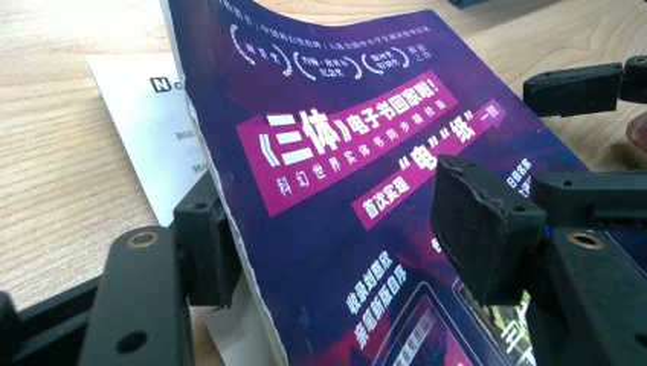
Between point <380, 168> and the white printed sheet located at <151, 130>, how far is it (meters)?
0.084 m or so.
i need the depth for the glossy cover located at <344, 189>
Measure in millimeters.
Looks like 117 mm.
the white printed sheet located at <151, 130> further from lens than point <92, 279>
yes
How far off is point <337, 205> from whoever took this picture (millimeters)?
Depth: 113 mm.
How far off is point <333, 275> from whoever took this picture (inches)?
Around 3.9 in.
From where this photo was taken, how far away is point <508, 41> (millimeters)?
About 225 mm from the camera.
